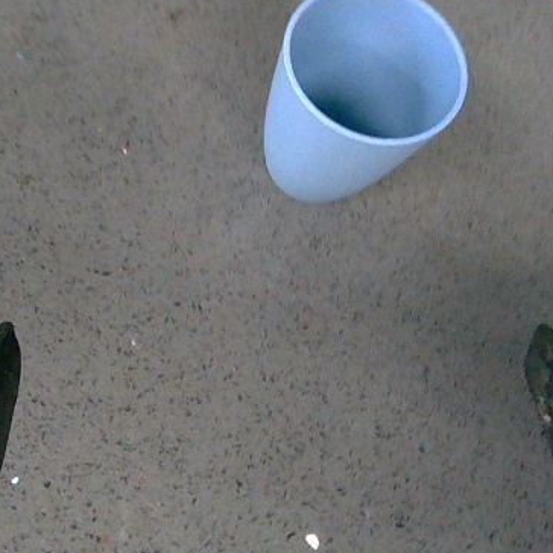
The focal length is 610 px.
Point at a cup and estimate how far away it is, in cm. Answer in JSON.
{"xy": [371, 72], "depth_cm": 30.3}
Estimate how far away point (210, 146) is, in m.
0.339
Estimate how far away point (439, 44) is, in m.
0.262
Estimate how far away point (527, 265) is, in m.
0.339
